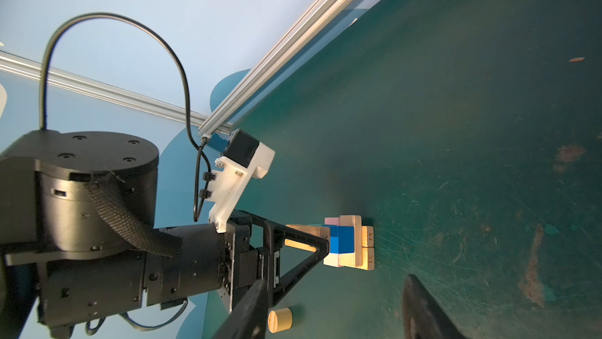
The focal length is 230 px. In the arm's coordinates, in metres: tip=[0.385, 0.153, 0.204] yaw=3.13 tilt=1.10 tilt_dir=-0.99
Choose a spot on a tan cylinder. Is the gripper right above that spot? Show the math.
Tan cylinder: pixel (280, 317)
Going straight down, the gripper lands at: (474, 268)
Gap right in the picture ≈ -0.299 m
Gap up in the picture ≈ -0.079 m
Picture right, in the arm's axes = (cos(yaw), sin(yaw)) = (cos(3.13), sin(3.13)) = (-1.000, 0.012)
Picture up, in the arm's axes = (-sin(yaw), cos(yaw)) = (-0.012, -1.000)
Move = gap right · picture right + gap up · picture up = -0.299 · (-1.000, 0.012) + (-0.079) · (-0.012, -1.000) = (0.300, 0.075) m
Target = tip + move = (0.385, 0.153) + (0.300, 0.075) = (0.685, 0.228) m
Distance to move = √(0.300² + 0.075²) = 0.309 m
Lined up (within 0.02 m)? 0.309 ≥ 0.02, so no
